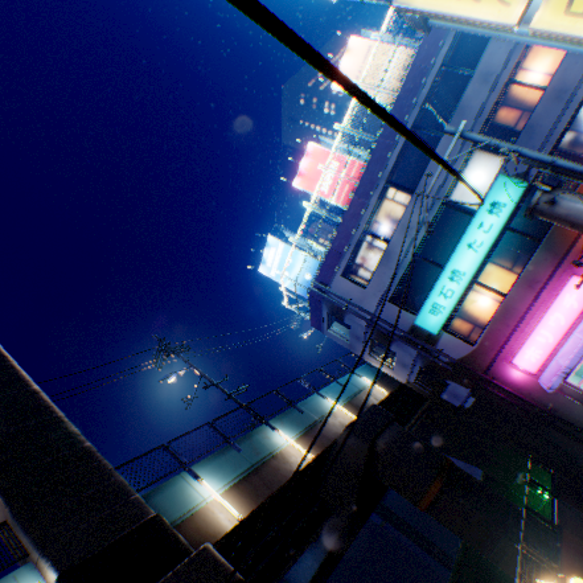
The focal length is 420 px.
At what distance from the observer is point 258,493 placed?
14.4 metres

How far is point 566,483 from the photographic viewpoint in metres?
19.7

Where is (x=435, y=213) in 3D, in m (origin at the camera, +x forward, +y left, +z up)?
(22.04, -6.90, 3.69)

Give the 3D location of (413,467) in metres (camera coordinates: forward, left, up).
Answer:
(18.72, -5.25, -7.79)

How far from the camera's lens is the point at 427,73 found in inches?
858

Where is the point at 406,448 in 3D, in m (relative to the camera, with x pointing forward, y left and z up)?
(19.84, -5.25, -7.39)

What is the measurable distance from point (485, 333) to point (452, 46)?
13523 mm

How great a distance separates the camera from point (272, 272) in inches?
1125

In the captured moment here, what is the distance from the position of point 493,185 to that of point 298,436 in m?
14.3

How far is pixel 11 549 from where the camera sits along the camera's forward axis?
9.11 meters

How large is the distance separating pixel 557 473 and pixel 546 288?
847 centimetres

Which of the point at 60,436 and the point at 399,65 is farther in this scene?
the point at 399,65

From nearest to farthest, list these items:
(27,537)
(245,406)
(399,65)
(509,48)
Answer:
(27,537), (245,406), (509,48), (399,65)

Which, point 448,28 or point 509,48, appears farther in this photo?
point 509,48

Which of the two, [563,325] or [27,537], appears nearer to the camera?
[27,537]

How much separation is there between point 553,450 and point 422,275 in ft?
33.9

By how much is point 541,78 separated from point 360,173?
29.1 feet

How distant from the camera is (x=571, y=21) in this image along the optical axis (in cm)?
844

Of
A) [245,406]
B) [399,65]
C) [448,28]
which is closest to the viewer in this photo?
[448,28]

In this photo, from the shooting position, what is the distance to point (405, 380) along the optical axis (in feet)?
83.3

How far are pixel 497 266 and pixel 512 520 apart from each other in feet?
36.7

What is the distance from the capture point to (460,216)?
22033mm

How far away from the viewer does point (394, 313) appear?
912 inches
